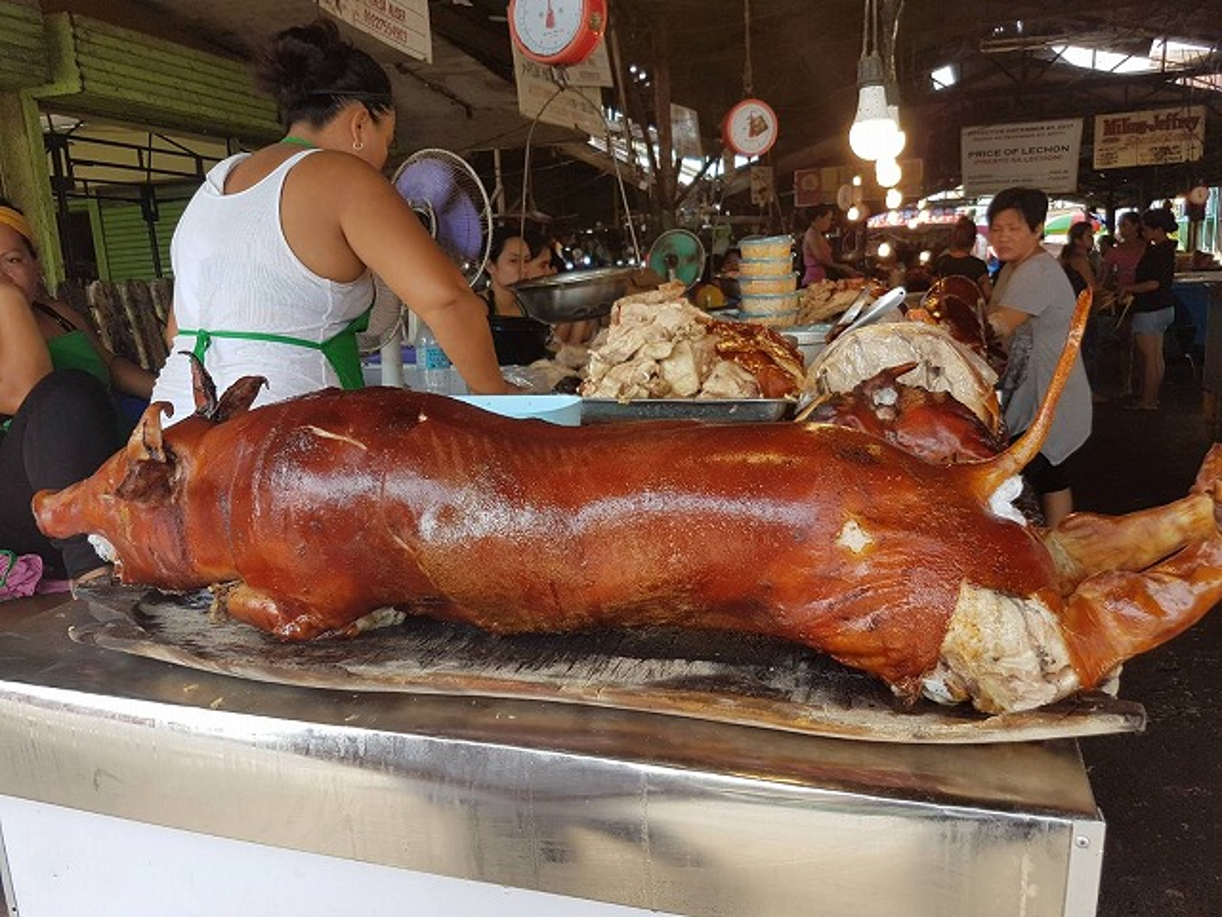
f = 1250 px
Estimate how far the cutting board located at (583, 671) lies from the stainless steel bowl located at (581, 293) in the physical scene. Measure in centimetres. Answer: 156.0
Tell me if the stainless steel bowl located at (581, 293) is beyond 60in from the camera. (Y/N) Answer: Y
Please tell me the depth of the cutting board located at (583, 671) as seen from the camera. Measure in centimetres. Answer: 145.2
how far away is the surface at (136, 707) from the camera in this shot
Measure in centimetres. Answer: 148.8
